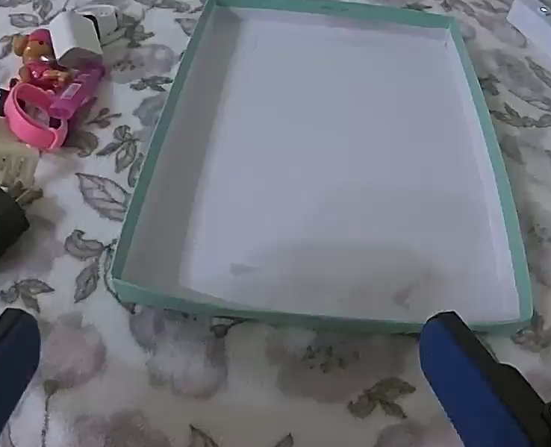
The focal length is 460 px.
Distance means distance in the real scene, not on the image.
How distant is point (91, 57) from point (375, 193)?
0.262 m

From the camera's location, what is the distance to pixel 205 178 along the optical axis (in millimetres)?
302

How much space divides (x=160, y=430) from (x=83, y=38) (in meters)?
0.313

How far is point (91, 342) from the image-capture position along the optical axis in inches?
9.37

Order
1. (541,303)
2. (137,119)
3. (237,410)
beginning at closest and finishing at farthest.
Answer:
(237,410), (541,303), (137,119)

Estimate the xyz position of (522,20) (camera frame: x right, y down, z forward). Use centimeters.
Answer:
(28.6, -21.8, 42.9)

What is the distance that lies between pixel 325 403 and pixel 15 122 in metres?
0.273

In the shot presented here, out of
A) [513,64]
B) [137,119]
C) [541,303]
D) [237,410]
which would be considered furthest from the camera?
[513,64]

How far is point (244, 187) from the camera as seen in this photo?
0.982 ft

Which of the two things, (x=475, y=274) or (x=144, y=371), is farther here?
(x=475, y=274)

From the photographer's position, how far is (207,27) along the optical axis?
0.379 m

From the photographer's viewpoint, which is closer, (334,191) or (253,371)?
(253,371)

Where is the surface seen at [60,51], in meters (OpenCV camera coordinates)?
(-0.178, -0.142, 0.333)

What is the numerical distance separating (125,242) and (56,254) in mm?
53

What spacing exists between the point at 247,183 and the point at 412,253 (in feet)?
0.379

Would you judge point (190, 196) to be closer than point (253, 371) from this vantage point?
No

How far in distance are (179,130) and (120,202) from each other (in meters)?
0.071

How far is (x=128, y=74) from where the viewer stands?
1.195 ft

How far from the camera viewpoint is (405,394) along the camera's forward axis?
23.1cm

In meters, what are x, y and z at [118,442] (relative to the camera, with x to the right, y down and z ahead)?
(-0.077, 0.115, 0.208)

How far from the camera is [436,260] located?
0.907 ft

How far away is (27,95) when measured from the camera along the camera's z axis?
31.1 cm

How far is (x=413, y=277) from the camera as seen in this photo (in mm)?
270
